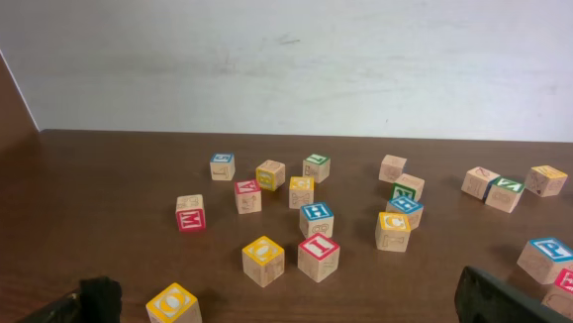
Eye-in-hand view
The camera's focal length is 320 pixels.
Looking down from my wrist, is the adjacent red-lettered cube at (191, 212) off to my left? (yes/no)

Yes

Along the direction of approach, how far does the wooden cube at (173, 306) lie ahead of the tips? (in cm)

The wooden cube at (173, 306) is 11.4cm ahead.

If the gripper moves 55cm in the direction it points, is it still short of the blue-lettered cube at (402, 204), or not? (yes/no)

No

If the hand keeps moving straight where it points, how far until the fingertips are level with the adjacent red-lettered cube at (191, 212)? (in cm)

About 24.9cm along the axis.

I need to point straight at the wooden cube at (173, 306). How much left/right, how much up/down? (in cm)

Correction is 8.3cm left and 13.2cm down.

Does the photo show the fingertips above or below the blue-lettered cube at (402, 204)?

The fingertips appear below the blue-lettered cube at (402, 204) in the photo.

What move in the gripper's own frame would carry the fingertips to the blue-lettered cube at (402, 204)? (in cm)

Move 14.5cm right, 12.0cm down and 25.3cm forward.

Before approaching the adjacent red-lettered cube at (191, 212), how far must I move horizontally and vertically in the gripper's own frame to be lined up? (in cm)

You'd move 10.1cm left and 12.8cm down.

